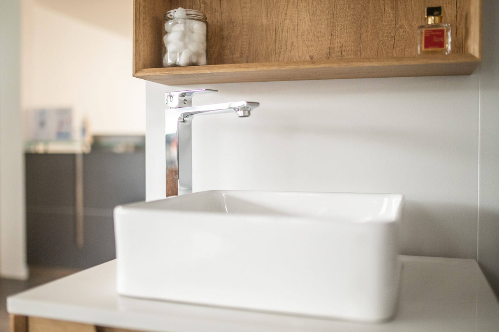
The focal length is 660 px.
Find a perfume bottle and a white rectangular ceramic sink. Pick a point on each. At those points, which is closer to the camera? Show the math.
Perfume bottle: at (434, 34), depth ≈ 140.4 cm
White rectangular ceramic sink: at (264, 250), depth ≈ 111.4 cm
Depths: 111.4 < 140.4
Closer to the camera: white rectangular ceramic sink
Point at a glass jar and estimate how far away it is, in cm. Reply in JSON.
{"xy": [185, 38], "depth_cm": 152.1}
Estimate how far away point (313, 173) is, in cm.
158.4
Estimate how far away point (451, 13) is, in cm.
148.8
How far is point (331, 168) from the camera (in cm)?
157.1
